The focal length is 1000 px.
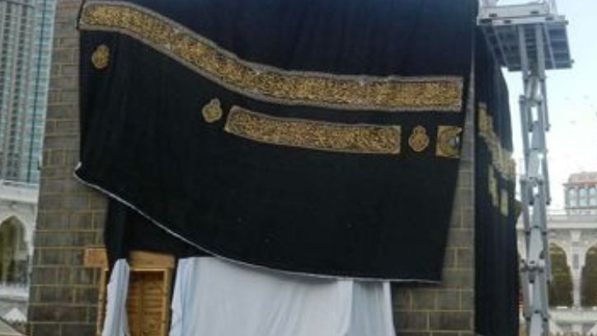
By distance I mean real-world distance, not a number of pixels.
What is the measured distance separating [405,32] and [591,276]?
29309 mm

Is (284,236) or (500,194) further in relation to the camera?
(500,194)

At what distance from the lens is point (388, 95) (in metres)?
10.0

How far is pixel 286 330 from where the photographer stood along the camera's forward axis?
980 cm

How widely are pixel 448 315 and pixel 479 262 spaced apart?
921 mm

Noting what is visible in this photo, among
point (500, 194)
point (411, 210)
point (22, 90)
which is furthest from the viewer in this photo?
point (22, 90)

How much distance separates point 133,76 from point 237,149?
1.38 m

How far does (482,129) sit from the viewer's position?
10539 mm

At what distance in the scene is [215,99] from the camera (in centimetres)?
1022

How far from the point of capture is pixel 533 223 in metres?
11.3

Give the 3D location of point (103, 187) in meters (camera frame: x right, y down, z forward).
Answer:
(-2.01, 0.20, 10.33)

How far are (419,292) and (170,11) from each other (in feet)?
12.9

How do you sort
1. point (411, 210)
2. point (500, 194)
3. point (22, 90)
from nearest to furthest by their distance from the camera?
point (411, 210) < point (500, 194) < point (22, 90)

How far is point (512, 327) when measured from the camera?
12.1m

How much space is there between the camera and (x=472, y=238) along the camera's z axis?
973 cm

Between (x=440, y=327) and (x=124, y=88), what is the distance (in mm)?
4052

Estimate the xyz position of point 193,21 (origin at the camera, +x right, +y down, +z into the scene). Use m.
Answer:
(-1.10, -1.53, 10.51)

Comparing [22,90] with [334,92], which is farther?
[22,90]

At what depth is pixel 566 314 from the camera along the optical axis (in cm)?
3469

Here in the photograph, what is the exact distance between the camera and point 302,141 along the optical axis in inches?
397

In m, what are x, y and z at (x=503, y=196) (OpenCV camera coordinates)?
(2.46, 0.34, 11.94)

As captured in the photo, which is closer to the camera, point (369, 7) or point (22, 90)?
point (369, 7)

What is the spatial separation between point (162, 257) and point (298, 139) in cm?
186
